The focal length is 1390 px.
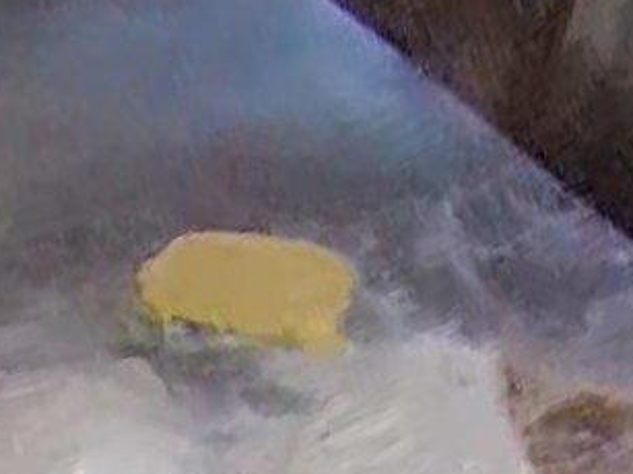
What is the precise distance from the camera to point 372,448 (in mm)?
683

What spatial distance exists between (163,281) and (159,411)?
12.7 cm

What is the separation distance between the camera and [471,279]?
831 millimetres

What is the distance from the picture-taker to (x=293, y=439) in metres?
0.675

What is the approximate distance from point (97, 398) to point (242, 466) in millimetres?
78

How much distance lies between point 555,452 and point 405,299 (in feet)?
0.455

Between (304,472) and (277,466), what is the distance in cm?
1.4

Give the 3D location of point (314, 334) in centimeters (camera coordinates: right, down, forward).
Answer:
(-0.1, 5.4, 76.1)

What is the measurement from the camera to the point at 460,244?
2.794 ft

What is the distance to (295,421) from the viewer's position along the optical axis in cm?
69.0

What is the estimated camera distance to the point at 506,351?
0.781m

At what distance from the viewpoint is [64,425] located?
603 millimetres

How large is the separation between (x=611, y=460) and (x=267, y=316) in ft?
0.641

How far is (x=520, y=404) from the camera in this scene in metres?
0.741

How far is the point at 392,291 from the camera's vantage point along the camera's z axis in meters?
0.809

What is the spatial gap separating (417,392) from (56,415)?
0.209 metres

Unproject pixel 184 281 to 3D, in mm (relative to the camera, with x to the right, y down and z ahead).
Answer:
(-72, 24, 758)

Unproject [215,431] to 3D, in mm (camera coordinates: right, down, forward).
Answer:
(-49, 94, 669)
